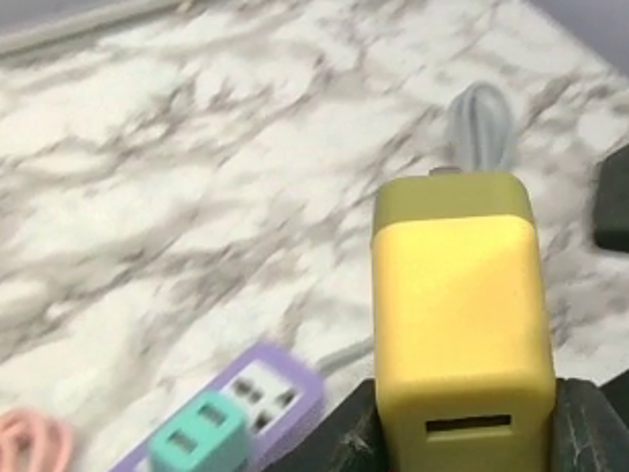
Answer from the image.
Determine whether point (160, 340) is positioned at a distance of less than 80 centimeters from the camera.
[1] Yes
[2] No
1
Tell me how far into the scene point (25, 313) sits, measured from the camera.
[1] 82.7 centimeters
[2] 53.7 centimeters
2
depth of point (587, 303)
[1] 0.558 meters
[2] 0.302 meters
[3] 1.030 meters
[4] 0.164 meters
1
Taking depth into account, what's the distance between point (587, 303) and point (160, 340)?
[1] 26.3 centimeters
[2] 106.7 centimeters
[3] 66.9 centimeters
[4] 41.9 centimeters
1
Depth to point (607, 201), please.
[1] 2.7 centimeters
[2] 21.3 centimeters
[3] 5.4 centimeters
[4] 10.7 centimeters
4
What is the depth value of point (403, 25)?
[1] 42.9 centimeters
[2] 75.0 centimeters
2
